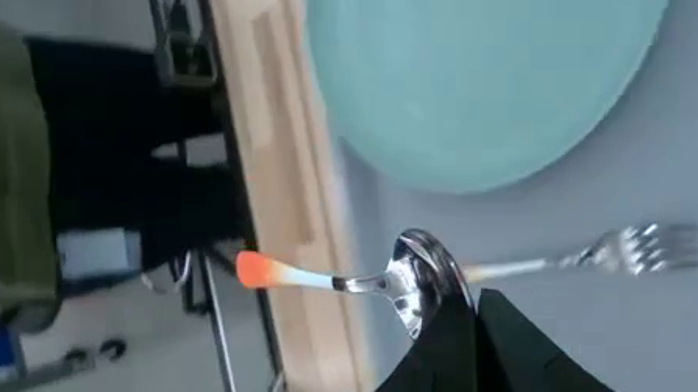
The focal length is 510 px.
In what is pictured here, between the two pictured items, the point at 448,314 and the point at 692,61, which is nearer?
the point at 448,314

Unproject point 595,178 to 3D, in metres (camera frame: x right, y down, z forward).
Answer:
(0.148, -0.011, 0.288)

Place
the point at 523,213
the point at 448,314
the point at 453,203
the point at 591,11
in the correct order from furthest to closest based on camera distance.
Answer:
the point at 453,203 > the point at 523,213 > the point at 591,11 > the point at 448,314

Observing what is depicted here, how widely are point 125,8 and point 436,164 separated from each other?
73.66 inches

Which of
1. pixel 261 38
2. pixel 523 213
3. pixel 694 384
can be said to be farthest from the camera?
pixel 261 38

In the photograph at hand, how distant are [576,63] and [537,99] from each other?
0.100 feet

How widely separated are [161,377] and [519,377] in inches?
90.78

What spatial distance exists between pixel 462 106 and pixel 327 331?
241mm

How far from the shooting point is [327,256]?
457mm

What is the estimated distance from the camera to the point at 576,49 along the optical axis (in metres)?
0.292

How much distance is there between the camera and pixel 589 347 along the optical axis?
0.292 m

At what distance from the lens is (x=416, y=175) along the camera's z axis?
0.356 m

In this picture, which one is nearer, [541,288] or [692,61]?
[692,61]

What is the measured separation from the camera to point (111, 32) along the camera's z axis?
1981mm

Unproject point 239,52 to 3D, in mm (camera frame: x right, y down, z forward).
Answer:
(-105, -141, 527)

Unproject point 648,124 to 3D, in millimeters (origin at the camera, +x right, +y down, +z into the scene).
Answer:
(168, -41, 267)

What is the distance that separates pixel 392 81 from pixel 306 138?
4.22 inches

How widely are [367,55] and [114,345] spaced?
2.343 meters

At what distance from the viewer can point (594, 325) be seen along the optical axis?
0.289 metres

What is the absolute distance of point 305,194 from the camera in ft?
1.550

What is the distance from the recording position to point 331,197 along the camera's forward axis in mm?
448

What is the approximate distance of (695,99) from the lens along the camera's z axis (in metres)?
0.251
